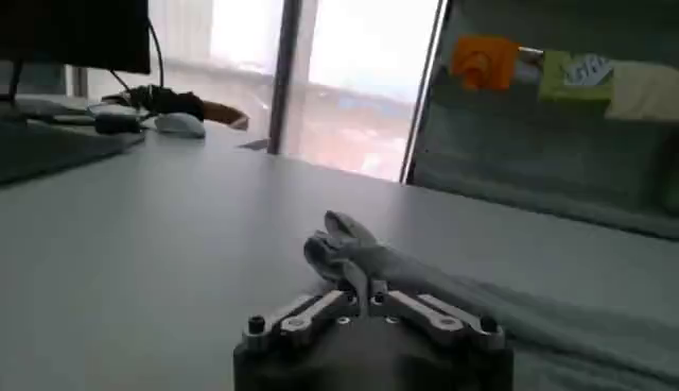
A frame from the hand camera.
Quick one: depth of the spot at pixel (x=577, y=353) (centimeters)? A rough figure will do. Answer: 22 centimeters
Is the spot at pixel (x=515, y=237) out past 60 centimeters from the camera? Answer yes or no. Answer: no
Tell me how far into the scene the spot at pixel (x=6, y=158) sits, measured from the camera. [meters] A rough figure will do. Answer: 0.37 meters
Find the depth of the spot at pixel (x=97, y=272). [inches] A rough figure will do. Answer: 9 inches
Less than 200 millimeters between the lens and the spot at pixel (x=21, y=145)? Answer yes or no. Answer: no
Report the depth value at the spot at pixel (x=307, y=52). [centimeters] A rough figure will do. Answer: 171 centimeters
